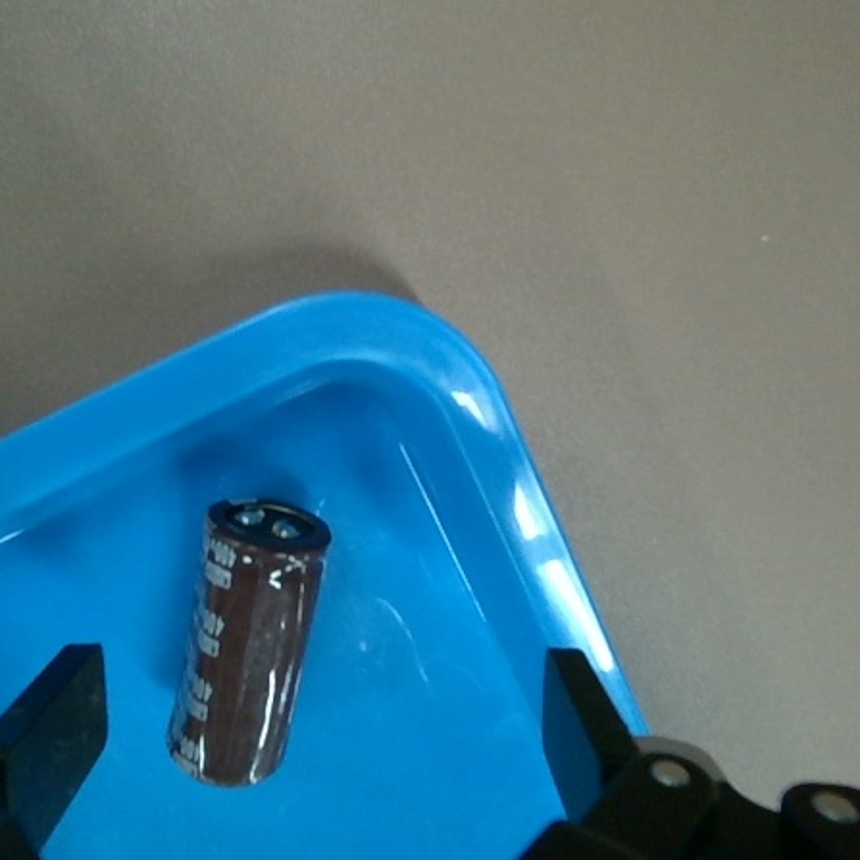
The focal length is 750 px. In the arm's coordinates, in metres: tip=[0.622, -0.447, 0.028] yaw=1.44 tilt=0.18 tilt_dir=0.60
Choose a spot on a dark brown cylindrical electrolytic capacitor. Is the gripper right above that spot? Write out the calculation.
Dark brown cylindrical electrolytic capacitor: at (247, 637)
Going straight down, the gripper lands at: (317, 619)
Offset right in the image: about -0.017 m
Offset up in the image: about 0.014 m (as if seen from straight overhead; perspective puts the point's pixel below the landing spot)
Image right, in the arm's axes = (cos(yaw), sin(yaw)) = (cos(1.44), sin(1.44)) = (0.130, 0.991)
Image up, in the arm's axes = (-sin(yaw), cos(yaw)) = (-0.991, 0.130)
Move = offset right * image right + offset up * image up = -0.017 * (0.130, 0.991) + 0.014 * (-0.991, 0.130) = (-0.016, -0.015) m
Goal = tip + move = (0.622, -0.447) + (-0.016, -0.015) = (0.606, -0.462) m
Distance to move = sqrt((-0.016)^2 + (-0.015)^2) = 0.022 m
Lined up (within 0.02 m)? 0.022 >= 0.02, so no
